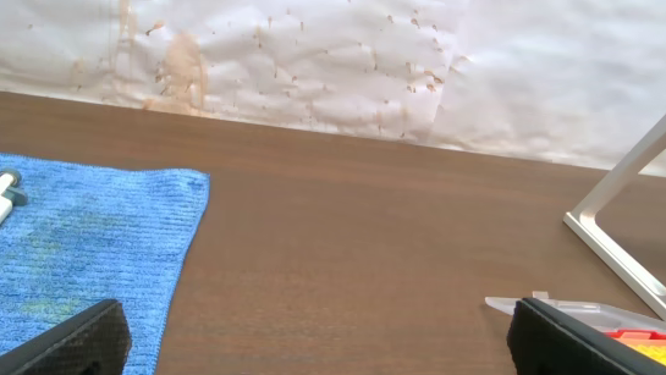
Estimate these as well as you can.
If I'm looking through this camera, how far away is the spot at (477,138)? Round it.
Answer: Roughly 66 cm
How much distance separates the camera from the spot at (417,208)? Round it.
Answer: Roughly 48 cm
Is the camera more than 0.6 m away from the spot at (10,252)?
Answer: No
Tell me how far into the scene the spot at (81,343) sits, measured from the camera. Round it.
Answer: Roughly 8 cm
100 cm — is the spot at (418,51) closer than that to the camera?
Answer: Yes
